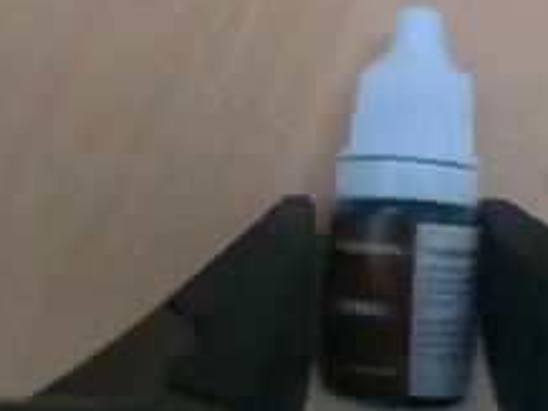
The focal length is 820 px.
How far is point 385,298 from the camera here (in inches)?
3.69

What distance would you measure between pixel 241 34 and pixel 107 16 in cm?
1.8

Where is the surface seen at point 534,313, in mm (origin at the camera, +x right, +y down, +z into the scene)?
(27, 11, 85)

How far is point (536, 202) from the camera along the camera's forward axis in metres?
0.112

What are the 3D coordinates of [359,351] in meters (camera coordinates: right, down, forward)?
(0.010, 0.016, 0.095)

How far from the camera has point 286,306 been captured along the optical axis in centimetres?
8.2

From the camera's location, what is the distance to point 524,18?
113 mm

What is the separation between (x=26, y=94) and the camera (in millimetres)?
109

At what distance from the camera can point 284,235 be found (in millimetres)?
95

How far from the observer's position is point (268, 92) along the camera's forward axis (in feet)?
0.362

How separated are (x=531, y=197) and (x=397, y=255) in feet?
0.095

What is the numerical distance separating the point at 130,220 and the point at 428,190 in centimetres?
3.9

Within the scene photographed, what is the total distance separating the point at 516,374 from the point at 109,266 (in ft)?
0.171

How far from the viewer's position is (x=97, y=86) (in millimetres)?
109

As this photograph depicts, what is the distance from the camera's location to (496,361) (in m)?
0.098

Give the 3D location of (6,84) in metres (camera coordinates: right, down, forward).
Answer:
(-0.035, -0.016, 0.108)

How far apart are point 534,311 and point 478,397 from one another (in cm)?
3.0

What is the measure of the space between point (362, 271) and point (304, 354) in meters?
0.013
